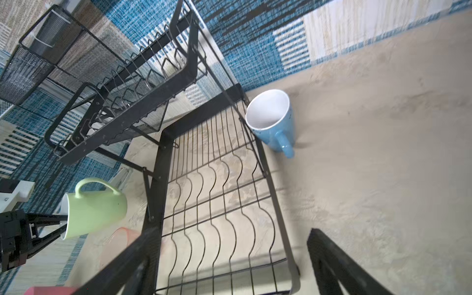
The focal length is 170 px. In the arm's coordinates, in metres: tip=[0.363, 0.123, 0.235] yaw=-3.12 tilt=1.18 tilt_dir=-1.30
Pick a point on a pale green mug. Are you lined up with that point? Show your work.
Pale green mug: pixel (97, 209)
Going straight down, the gripper lands at: (308, 266)
Error right in the picture ≈ -0.367 m
Error up in the picture ≈ 0.089 m
Picture right, in the arm's axes = (cos(yaw), sin(yaw)) = (cos(-3.12), sin(-3.12)) = (-1.000, -0.022)
Picture up, in the arm's axes = (-sin(yaw), cos(yaw)) = (0.022, -1.000)
Move = error right * picture right + error up * picture up = -0.367 * (-1.000, -0.022) + 0.089 * (0.022, -1.000) = (0.369, -0.081) m
Goal = tip + move = (0.363, 0.123) + (0.369, -0.081) = (0.732, 0.042) m
Distance to move = sqrt(0.369^2 + (-0.081)^2) = 0.378 m
Lined up (within 0.02 m)? 0.378 >= 0.02, so no
